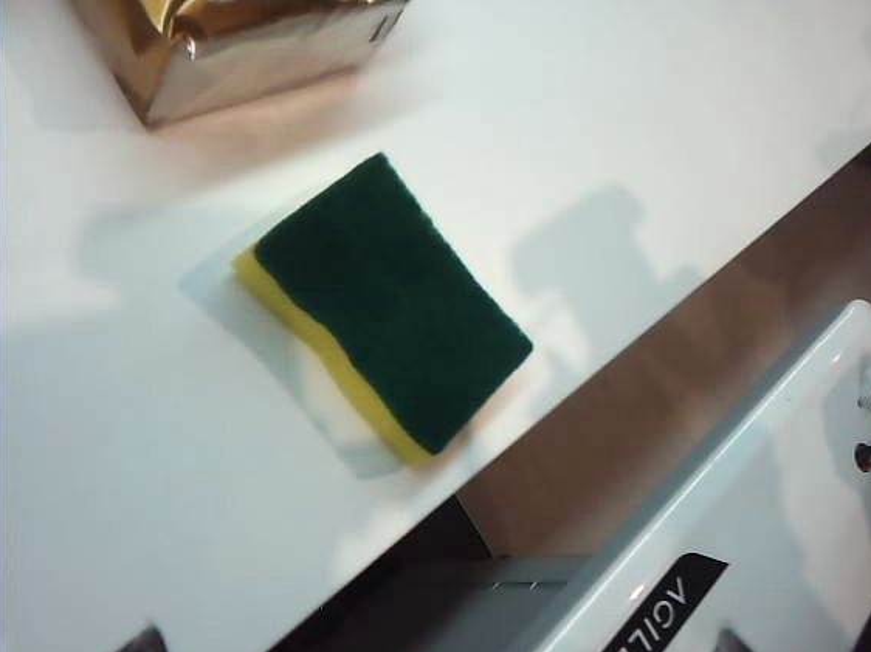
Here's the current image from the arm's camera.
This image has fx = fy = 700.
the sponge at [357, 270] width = 68 mm.
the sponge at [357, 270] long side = 100 mm.
